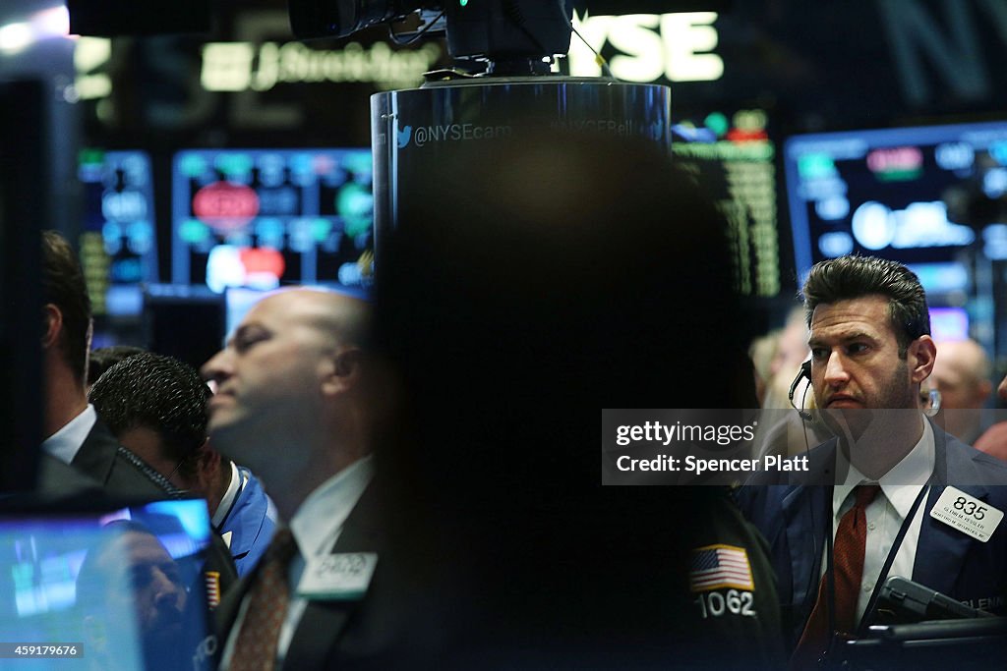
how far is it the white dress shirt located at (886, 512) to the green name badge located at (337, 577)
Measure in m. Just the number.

0.80

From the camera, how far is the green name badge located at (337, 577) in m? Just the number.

2.71

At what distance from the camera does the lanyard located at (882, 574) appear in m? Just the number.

3.05

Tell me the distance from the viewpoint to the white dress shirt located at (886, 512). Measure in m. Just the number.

3.07

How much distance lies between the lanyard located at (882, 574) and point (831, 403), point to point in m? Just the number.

0.24

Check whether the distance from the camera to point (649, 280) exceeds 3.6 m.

no

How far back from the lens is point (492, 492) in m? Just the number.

2.76

